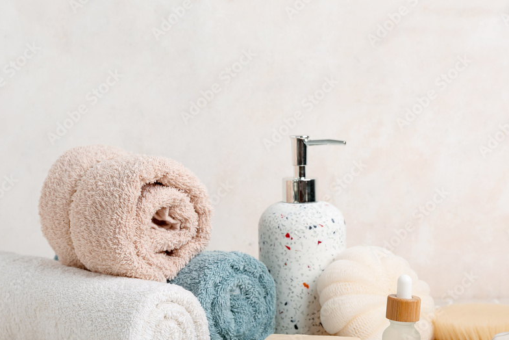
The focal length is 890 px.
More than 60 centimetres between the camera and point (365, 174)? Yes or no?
yes
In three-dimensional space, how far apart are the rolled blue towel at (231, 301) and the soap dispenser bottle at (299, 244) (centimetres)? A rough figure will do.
approximately 10 centimetres
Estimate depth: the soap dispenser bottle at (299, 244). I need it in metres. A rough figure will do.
approximately 0.89 metres
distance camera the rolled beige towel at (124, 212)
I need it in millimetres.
approximately 786 millimetres
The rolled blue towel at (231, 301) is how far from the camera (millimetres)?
approximately 827 millimetres
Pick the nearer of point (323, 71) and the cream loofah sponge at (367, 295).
the cream loofah sponge at (367, 295)
